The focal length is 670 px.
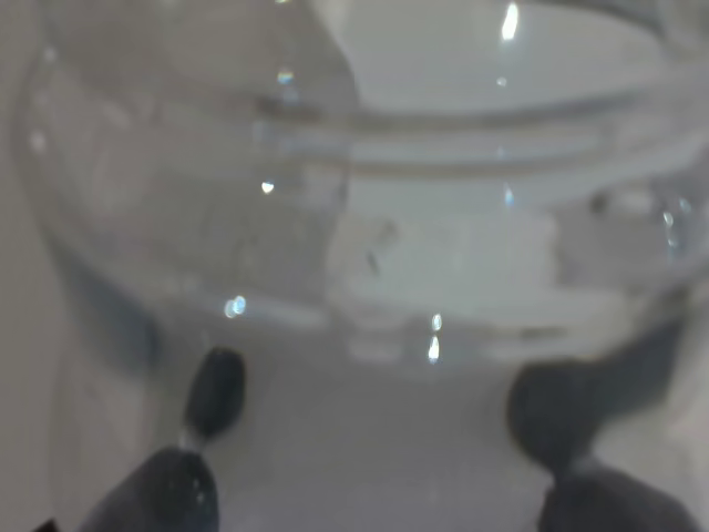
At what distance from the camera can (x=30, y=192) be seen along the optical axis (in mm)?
212

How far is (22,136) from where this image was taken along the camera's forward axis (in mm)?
216
